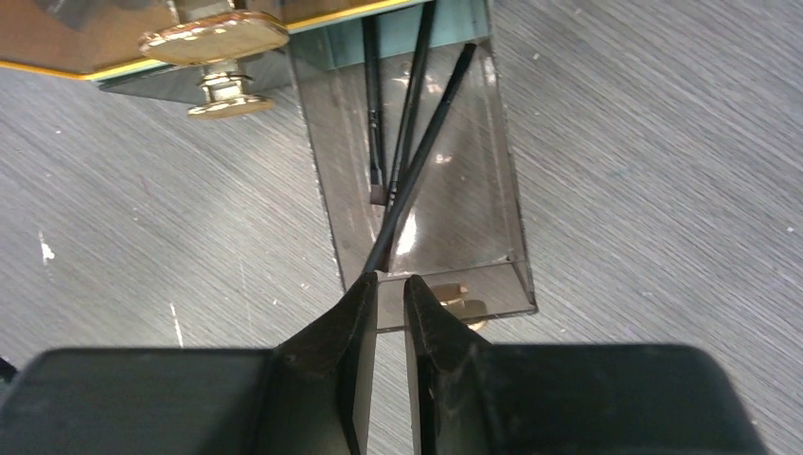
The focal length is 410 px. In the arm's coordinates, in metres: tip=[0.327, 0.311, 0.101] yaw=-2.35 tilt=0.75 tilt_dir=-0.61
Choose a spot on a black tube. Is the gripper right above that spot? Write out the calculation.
Black tube: pixel (461, 66)
Spot straight below the gripper: (414, 243)
Offset right in the picture ≈ 0.025 m
Offset up in the picture ≈ 0.093 m
Picture right, in the arm's axes = (cos(yaw), sin(yaw)) = (cos(-2.35), sin(-2.35)) = (-0.703, -0.711)
Picture up, in the arm's axes = (-sin(yaw), cos(yaw)) = (0.711, -0.703)
Move = offset right × picture right + offset up × picture up = 0.025 × (-0.703, -0.711) + 0.093 × (0.711, -0.703) = (0.049, -0.083) m
Target = tip + move = (0.327, 0.311) + (0.049, -0.083) = (0.376, 0.228) m
Distance to move = √(0.049² + (-0.083)²) = 0.096 m
Lined up (within 0.02 m)? 0.096 ≥ 0.02, so no
